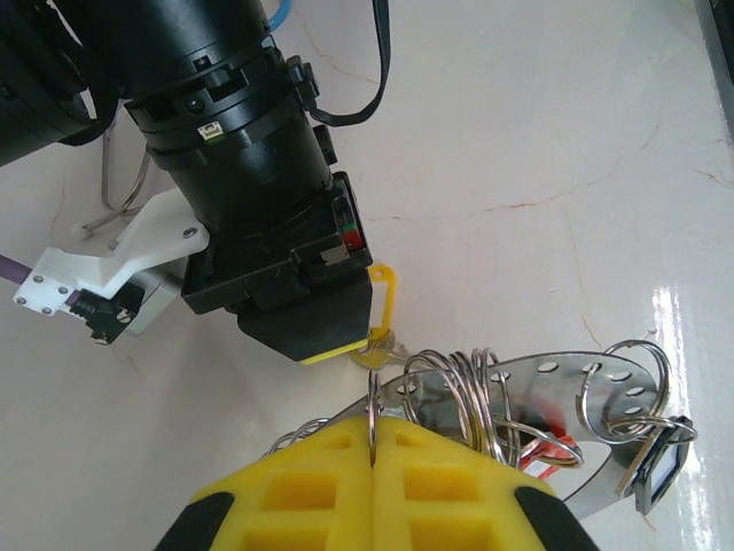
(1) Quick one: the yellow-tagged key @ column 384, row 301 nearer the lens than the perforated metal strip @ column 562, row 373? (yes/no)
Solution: No.
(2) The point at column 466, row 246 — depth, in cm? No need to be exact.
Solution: Around 27 cm.
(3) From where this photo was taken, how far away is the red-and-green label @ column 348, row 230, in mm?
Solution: Around 156 mm.
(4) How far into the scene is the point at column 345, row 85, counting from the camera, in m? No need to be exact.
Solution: Around 0.36 m.
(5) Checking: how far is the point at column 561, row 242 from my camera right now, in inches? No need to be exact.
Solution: Around 10 in.
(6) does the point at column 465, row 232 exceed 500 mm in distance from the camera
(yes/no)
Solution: No.
